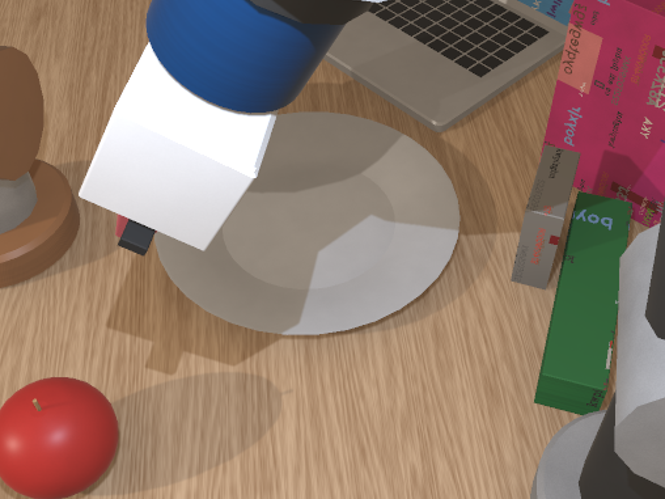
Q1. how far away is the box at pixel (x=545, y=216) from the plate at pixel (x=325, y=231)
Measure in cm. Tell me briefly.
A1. ~19.0 centimeters

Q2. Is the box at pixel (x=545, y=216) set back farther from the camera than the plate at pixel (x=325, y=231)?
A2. no

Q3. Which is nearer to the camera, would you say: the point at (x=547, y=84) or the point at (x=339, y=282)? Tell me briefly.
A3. The point at (x=339, y=282), by the look of it.

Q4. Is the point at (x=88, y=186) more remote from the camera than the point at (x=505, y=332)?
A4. no

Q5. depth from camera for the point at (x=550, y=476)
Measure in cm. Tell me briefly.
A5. It's 51.3 centimeters away.

